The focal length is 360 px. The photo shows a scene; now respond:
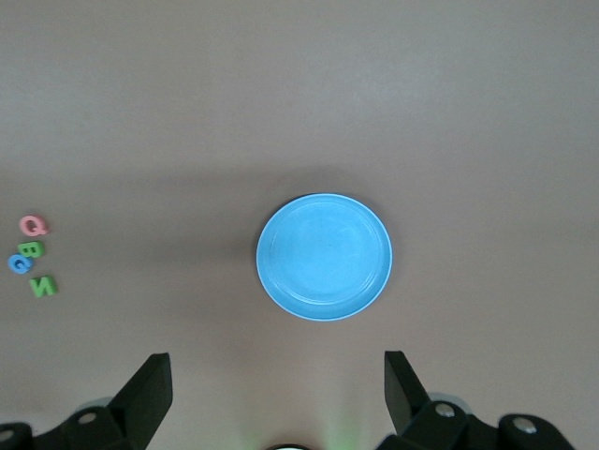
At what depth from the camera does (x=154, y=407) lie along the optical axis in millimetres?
132

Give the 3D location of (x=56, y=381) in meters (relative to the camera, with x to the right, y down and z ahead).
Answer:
(-0.422, 0.266, 0.617)

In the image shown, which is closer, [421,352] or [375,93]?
[375,93]

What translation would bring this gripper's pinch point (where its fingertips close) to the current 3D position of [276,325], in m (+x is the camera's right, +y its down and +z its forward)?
(-0.029, 0.099, 0.416)

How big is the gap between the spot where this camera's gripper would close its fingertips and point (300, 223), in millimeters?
374

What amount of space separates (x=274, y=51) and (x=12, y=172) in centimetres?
41.9

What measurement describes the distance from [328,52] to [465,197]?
0.28m

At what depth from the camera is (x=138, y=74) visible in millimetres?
486

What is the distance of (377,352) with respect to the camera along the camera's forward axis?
0.59 metres

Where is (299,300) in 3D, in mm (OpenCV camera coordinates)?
(-4, 113, 557)

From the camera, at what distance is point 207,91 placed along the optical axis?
490 millimetres

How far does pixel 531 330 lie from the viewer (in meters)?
0.57

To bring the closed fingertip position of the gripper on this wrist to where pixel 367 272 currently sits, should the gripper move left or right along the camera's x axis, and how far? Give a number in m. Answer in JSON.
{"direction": "right", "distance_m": 0.110}

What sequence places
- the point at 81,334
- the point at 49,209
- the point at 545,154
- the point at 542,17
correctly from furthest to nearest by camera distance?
the point at 81,334
the point at 49,209
the point at 545,154
the point at 542,17

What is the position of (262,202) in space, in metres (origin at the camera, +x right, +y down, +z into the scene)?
(-0.057, -0.034, 0.530)

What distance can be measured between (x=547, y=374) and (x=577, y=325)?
9.5 cm

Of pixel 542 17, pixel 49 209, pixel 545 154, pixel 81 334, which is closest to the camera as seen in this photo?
pixel 542 17

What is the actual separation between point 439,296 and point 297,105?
0.36 meters

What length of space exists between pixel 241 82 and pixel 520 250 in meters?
0.47

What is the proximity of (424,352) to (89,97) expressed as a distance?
63.0 cm

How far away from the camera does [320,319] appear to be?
0.55 meters

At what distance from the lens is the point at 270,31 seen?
0.47m

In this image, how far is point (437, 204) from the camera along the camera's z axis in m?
0.52

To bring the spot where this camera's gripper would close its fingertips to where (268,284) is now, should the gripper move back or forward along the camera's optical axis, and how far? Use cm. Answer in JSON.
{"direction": "forward", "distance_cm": 37.7}

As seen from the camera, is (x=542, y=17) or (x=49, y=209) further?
(x=49, y=209)

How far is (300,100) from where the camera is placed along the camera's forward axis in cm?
49.1

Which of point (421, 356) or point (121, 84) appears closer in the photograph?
point (121, 84)
